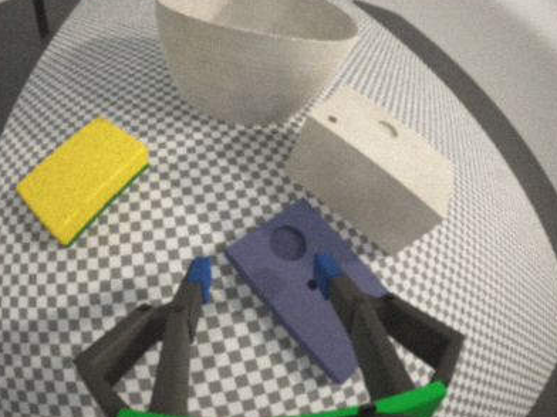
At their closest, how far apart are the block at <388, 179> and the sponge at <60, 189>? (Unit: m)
about 0.121 m
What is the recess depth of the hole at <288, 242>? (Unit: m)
about 0.006 m
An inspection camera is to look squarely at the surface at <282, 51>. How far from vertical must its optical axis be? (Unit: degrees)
about 88°
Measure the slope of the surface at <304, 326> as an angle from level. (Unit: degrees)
about 1°
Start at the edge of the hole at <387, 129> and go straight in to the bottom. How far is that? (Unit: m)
about 0.004 m
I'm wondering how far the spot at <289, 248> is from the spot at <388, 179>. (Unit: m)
about 0.091 m
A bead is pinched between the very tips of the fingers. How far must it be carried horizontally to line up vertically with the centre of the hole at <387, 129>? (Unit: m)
about 0.150 m
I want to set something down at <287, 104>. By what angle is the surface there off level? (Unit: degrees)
about 74°
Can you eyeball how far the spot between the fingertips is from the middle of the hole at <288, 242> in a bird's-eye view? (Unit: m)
about 0.037 m
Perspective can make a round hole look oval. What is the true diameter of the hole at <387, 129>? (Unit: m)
about 0.022 m
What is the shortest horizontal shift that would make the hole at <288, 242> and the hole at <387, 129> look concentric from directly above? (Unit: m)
about 0.113 m
